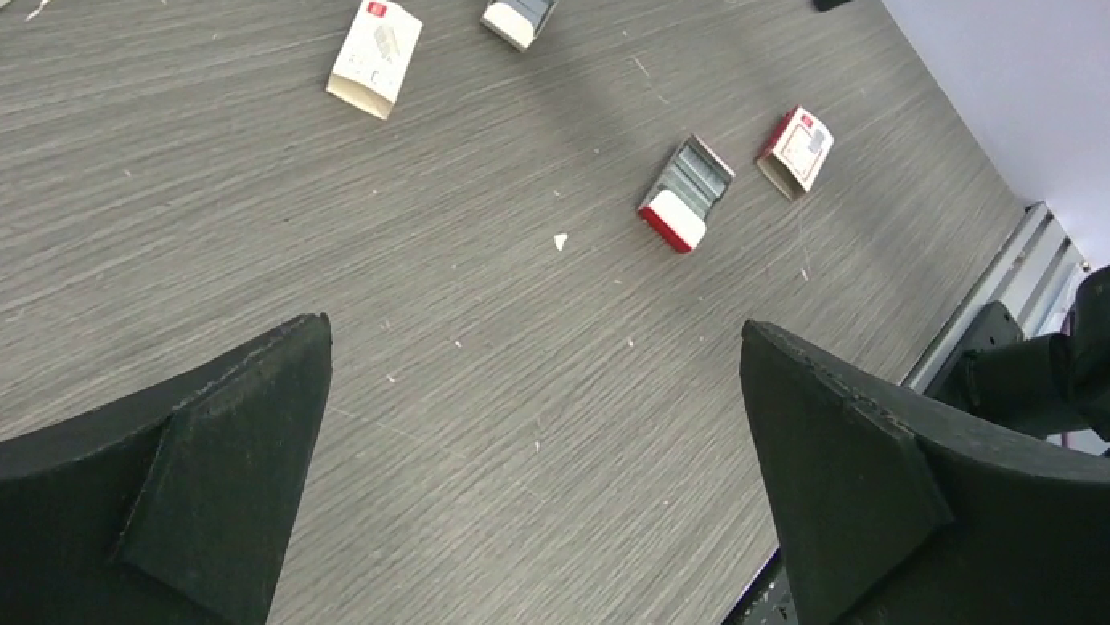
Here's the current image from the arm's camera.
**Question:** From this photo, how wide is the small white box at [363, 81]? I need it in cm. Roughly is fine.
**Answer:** About 3 centimeters across.

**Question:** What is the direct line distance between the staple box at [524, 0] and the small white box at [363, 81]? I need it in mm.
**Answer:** Best guess: 126 millimeters.

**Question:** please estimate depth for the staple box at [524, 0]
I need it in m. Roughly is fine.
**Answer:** I'd say 0.39 meters.

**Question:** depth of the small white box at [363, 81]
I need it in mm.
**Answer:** The camera is 311 millimeters from the small white box at [363, 81].

